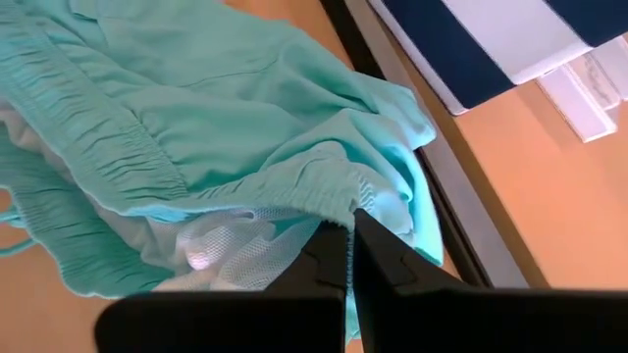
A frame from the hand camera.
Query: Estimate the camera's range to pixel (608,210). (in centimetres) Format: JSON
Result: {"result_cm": 50.2}
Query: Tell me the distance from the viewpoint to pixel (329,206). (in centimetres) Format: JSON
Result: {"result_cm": 10.6}
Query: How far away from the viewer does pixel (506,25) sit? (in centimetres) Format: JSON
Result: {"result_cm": 29.7}
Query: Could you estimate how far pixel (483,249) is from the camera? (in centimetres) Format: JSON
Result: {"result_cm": 37.9}
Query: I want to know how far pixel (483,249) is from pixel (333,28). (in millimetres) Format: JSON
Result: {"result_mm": 326}
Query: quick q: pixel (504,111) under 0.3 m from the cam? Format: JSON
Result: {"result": false}
